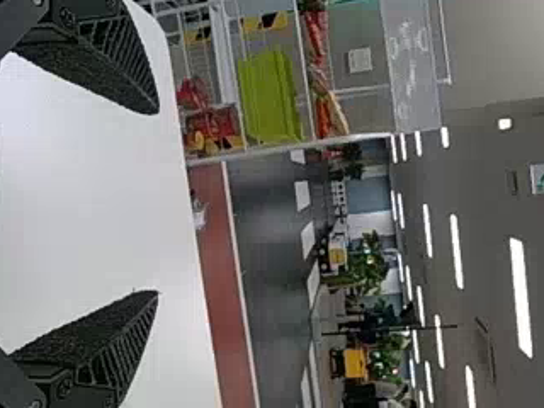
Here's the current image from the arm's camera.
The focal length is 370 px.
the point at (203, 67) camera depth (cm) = 188
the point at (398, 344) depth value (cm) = 724
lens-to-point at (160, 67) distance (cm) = 52
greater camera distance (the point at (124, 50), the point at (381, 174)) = point at (381, 174)
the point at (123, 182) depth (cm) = 41
